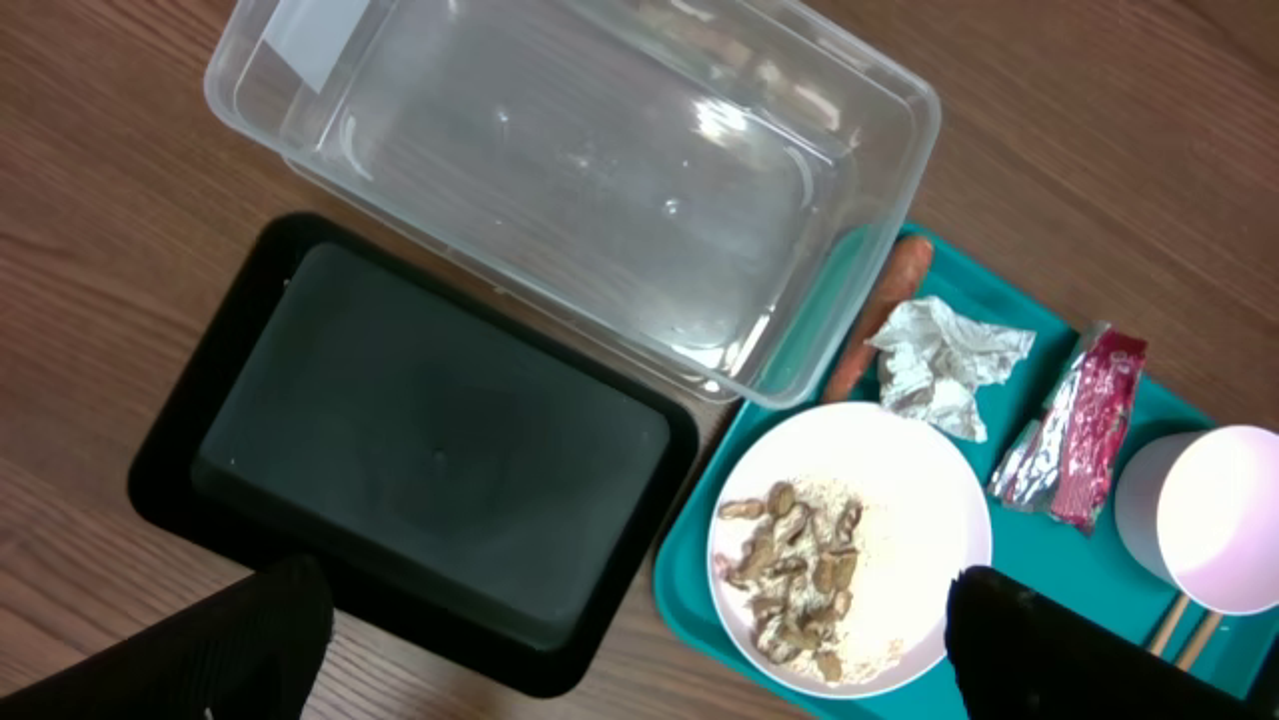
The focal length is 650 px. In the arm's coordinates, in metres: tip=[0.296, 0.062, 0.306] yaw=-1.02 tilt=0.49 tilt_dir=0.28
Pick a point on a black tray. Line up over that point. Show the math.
Black tray: at (388, 437)
Where the gripper would land: (567, 423)
Offset right in the image ≈ -0.107 m
Offset up in the image ≈ -0.007 m
Image right, in the arm's axes = (cos(yaw), sin(yaw)) = (cos(-1.02), sin(-1.02)) = (0.523, -0.852)
Image up, in the arm's axes = (-sin(yaw), cos(yaw)) = (0.852, 0.523)
Move = offset right * image right + offset up * image up = -0.107 * (0.523, -0.852) + (-0.007) * (0.852, 0.523) = (-0.062, 0.088) m
Goal = tip + move = (0.296, 0.062) + (-0.062, 0.088) = (0.234, 0.150) m
Length of the move = sqrt((-0.062)^2 + 0.088^2) = 0.108 m
Lined up already (within 0.02 m)? 0.108 >= 0.02, so no
